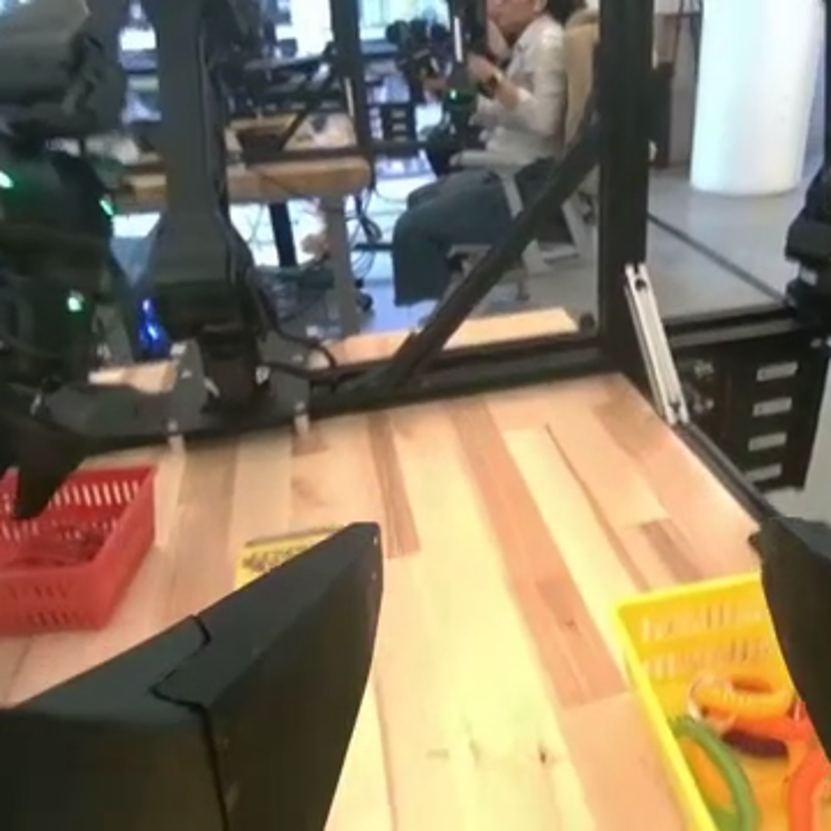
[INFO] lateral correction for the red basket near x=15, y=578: Left.
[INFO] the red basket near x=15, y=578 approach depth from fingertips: 276 mm.
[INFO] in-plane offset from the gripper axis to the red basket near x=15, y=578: Left 302 mm, down 176 mm.
